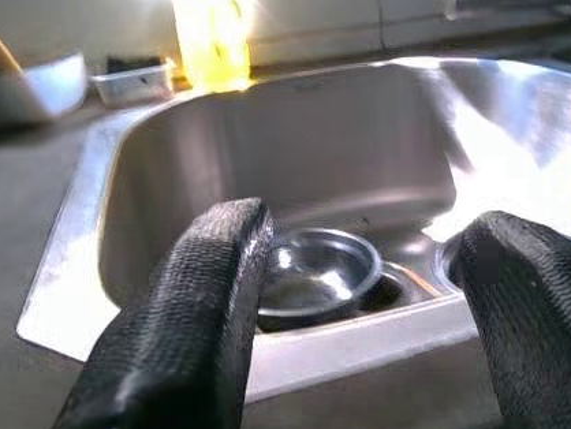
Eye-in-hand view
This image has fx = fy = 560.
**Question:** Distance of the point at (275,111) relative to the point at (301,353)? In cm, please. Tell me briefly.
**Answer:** roughly 46.5 centimetres

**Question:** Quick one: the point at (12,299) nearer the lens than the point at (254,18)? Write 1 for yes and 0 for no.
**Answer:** 1

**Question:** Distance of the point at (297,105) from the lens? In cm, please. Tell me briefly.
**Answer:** The camera is 65.0 centimetres from the point at (297,105).

